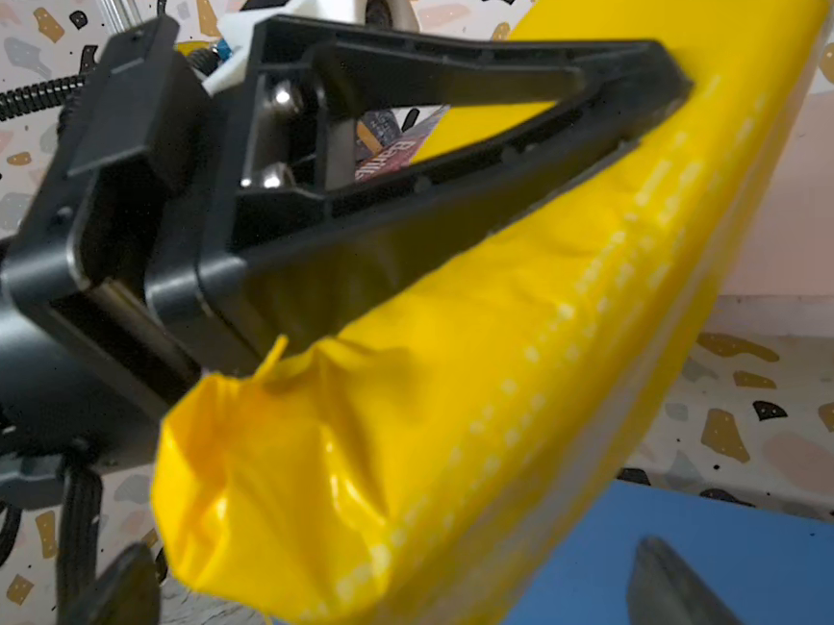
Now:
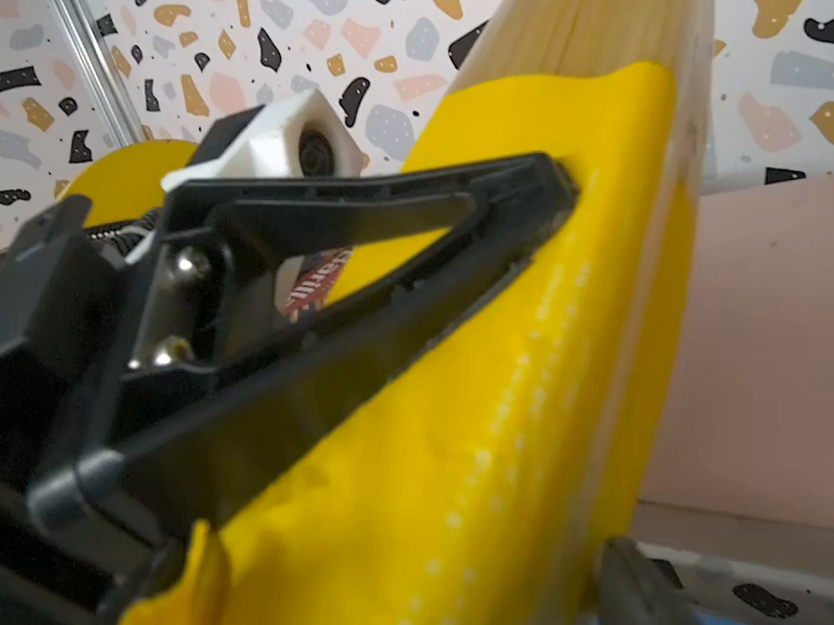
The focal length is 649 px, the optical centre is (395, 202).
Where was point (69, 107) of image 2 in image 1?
[80, 20]
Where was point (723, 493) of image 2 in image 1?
[783, 284]
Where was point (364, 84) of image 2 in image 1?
hidden
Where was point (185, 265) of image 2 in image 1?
moved
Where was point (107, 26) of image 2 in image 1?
out of view
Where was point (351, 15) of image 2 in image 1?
out of view
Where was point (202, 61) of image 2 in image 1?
out of view
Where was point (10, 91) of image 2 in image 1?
out of view
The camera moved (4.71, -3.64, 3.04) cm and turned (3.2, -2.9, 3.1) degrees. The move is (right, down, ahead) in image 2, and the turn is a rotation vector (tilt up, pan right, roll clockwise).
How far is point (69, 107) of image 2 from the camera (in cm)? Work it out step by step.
In image 1: (80, 20)
Lens distortion: small, but non-square pixels can throw off triangulation
Estimated depth ≈ 83.4 cm
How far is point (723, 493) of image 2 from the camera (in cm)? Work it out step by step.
In image 1: (783, 284)
Lens distortion: small, but non-square pixels can throw off triangulation
Estimated depth ≈ 14.9 cm
